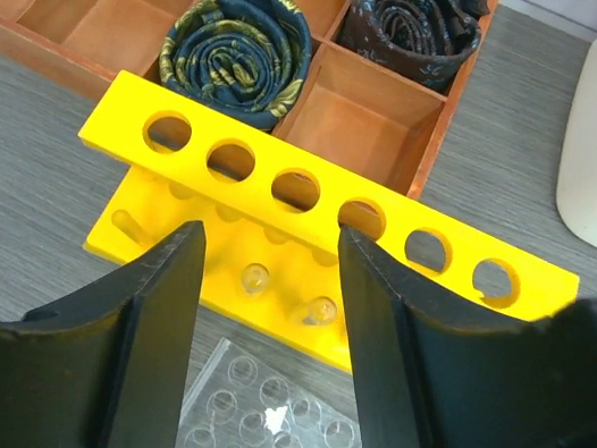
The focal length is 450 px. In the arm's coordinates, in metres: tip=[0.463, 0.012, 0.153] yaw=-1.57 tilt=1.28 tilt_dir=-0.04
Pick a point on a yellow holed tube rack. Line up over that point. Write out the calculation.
Yellow holed tube rack: pixel (271, 203)
Spot straight below the gripper: (247, 288)
Gap right in the image ≈ 0.005 m
Gap up in the image ≈ 0.024 m
Image right, in the arm's axes = (cos(yaw), sin(yaw)) = (cos(-1.57), sin(-1.57)) = (0.001, -1.000)
Image up, in the arm's axes = (-sin(yaw), cos(yaw)) = (1.000, 0.001)
Move = gap right * image right + gap up * image up = 0.005 * (0.001, -1.000) + 0.024 * (1.000, 0.001) = (0.024, -0.005) m
Target = tip + move = (0.463, 0.012) + (0.024, -0.005) = (0.487, 0.007) m
Length of the move = sqrt(0.024^2 + (-0.005)^2) = 0.025 m
Lined up before the move (within 0.02 m)? 0.025 >= 0.02, so no
